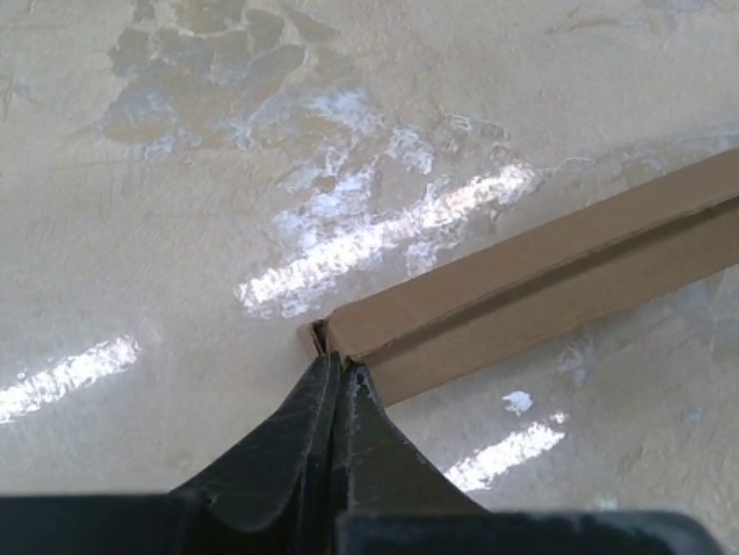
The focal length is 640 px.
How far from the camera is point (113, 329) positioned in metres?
0.227

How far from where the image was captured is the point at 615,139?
0.854 ft

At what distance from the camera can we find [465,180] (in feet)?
0.821

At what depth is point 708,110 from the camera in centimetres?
26.8

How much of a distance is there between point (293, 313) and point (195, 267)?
39mm

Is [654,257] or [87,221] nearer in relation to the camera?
[654,257]

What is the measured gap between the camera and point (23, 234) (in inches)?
8.99

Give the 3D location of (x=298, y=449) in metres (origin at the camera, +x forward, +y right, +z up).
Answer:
(0.093, -0.010, -0.025)

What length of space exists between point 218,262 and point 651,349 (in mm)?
170

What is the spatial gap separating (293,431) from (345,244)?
14.6 cm

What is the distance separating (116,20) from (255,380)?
148 mm

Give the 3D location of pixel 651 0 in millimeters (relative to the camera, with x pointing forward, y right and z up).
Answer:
(273, 123, 120)

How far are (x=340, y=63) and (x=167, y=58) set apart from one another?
0.067 meters

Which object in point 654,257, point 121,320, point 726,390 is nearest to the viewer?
point 654,257

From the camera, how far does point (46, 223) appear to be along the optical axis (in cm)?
23.0

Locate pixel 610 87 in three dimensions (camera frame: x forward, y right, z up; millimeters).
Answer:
(264, 101, 79)

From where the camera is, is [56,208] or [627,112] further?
[627,112]

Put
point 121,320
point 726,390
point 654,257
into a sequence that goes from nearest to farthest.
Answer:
point 654,257
point 121,320
point 726,390

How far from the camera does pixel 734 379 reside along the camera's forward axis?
0.251 metres

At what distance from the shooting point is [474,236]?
24.7cm

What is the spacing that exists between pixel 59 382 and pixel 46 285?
35 mm

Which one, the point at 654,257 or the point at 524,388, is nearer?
the point at 654,257

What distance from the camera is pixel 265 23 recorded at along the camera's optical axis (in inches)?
9.88
